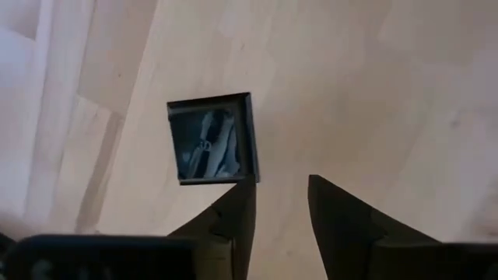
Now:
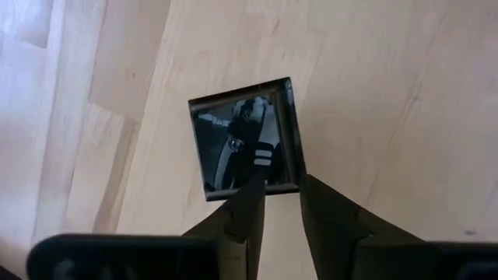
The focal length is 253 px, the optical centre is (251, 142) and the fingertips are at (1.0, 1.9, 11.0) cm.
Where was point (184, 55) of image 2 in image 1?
[164, 63]
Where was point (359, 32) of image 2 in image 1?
[305, 60]
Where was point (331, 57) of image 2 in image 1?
[282, 78]
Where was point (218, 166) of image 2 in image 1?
[190, 161]
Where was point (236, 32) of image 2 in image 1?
[209, 48]
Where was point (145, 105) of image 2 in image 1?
[130, 102]
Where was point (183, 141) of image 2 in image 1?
[161, 137]
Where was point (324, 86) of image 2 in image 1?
[275, 101]
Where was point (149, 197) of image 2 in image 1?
[132, 180]
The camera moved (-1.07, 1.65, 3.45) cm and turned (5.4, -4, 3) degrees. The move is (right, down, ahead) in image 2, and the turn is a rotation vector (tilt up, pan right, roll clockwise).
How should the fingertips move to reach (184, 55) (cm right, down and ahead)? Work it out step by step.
In image 1: (164, 63)
Lens distortion: small
With the camera's turn undone = (164, 63) rotated by (-5.4, 4, -3) degrees = (182, 94)
Shift in y = 94 - 55 = 39 px
Pixels from centre = 94 - 142 = -48 px
Depth = (focal length * move down - pixels from centre * move ahead) / shift = (253 * 1.65 - (-48) * 3.45) / 39 = (417.45 - (-165.6)) / 39 = 583.05 / 39 = 14.9 cm
Right of the camera = (x - centre x) * depth / focal length = (184 - 251) * 14.9 / 253 = -3.9 cm
Down from the camera = (y - centre y) * depth / focal length = (55 - 142) * 14.9 / 253 = -5.1 cm
Offset = (right, down, depth) - fingertips = (-3.9, -5.1, 14.9) - (1.0, 1.9, 11.0) = (-4.9, -7.0, 3.9) cm
Is that point where the fingertips would close? no
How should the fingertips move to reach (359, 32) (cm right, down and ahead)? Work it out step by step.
In image 1: (305, 60)
Lens distortion: small
With the camera's turn undone = (305, 60) rotated by (-5.4, 4, -3) degrees = (318, 81)
Shift in y = 81 - 32 = 49 px
Pixels from centre = 81 - 142 = -61 px
Depth = (focal length * move down - pixels from centre * move ahead) / shift = (253 * 1.65 - (-61) * 3.45) / 49 = (417.45 - (-210.45)) / 49 = 627.9 / 49 = 12.8 cm
Right of the camera ~ 5.6 cm
Down from the camera ~ -5.7 cm
Offset = (right, down, depth) - fingertips = (5.6, -5.7, 12.8) - (1.0, 1.9, 11.0) = (4.6, -7.6, 1.8) cm
Is that point where the fingertips would close? no
